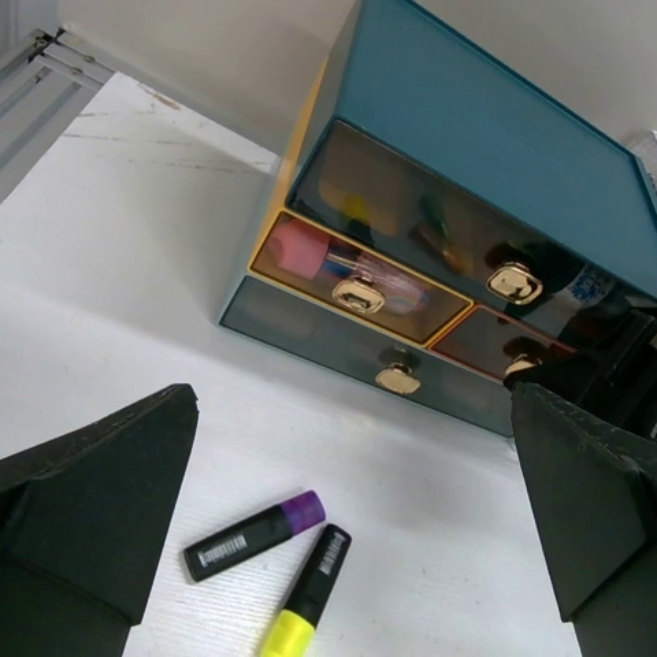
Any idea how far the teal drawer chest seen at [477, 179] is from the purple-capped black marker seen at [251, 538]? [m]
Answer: 0.289 metres
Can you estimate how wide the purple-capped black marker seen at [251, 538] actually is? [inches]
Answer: 1.0 inches
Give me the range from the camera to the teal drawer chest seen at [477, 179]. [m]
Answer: 0.348 metres
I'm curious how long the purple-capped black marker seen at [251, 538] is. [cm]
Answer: 10.5 centimetres
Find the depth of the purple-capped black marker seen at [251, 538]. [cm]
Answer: 37.3 centimetres
